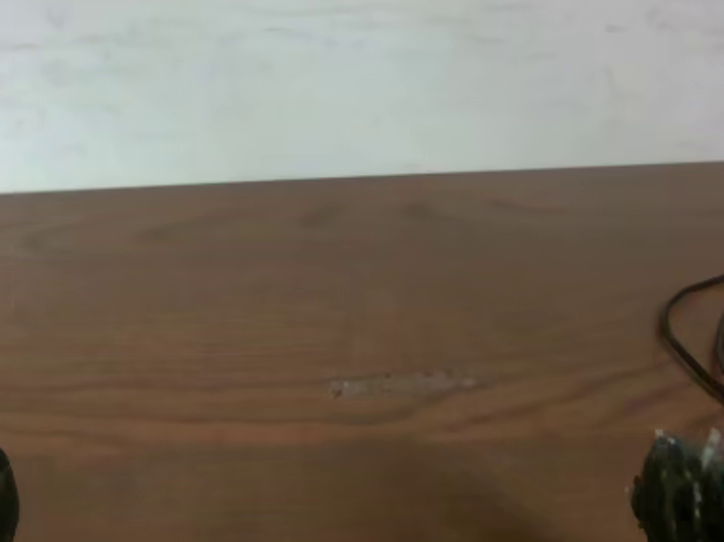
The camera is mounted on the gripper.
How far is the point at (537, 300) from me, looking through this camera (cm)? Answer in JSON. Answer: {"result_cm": 43.4}
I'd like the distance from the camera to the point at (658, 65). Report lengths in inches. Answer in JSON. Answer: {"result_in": 23.2}
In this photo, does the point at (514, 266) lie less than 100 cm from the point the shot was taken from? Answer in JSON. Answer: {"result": true}
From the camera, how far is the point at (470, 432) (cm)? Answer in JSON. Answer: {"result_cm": 32.8}
